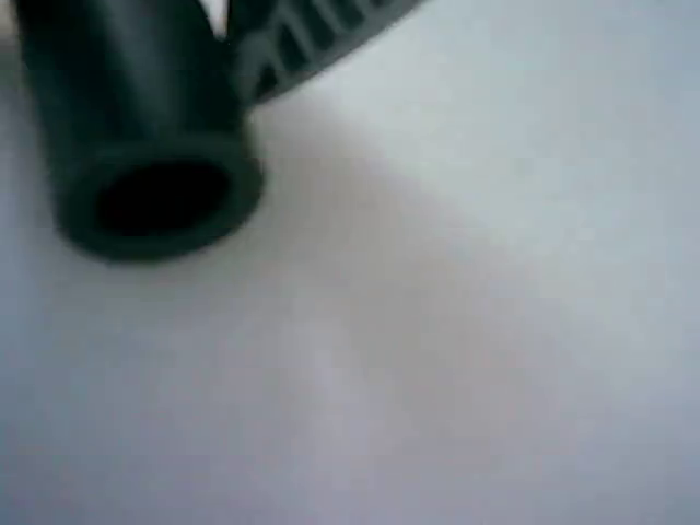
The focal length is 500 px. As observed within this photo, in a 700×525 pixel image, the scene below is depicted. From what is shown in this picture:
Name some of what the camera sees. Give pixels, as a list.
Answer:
- black sleeve (152, 164)

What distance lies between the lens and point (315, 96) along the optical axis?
0.115 metres
